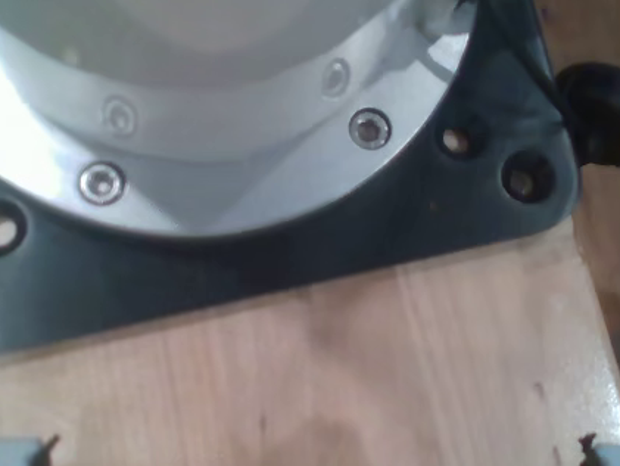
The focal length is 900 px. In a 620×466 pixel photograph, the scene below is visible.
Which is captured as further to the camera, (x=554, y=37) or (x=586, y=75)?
(x=554, y=37)

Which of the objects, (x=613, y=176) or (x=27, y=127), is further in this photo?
(x=613, y=176)

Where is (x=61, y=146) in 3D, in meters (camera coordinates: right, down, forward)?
(-0.048, -0.017, 0.174)

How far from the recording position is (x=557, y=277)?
195 mm

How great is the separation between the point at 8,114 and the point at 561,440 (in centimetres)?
13.0

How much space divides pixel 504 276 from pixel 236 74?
85 mm

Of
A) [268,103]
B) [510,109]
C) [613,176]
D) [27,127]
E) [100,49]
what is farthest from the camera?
[613,176]

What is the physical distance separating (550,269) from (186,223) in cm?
8.0

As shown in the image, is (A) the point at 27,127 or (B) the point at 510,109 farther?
(B) the point at 510,109

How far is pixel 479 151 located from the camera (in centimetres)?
19.4

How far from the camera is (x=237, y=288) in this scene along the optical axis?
183mm

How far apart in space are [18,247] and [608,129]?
0.126m

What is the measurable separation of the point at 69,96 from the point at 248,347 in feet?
0.210

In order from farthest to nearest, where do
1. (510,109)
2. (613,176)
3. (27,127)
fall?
(613,176) → (510,109) → (27,127)

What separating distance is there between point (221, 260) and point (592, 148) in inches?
3.34

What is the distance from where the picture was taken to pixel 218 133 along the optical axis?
0.532ft

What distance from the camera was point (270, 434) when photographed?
184 mm

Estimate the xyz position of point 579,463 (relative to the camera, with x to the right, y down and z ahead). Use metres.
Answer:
(0.057, 0.048, 0.189)

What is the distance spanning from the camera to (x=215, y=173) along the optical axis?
0.176 m

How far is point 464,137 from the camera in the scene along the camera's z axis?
0.639 feet

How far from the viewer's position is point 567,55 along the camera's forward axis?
1109mm

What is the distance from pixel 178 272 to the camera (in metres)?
0.182

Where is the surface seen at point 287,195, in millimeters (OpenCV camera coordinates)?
(-4, -7, 178)
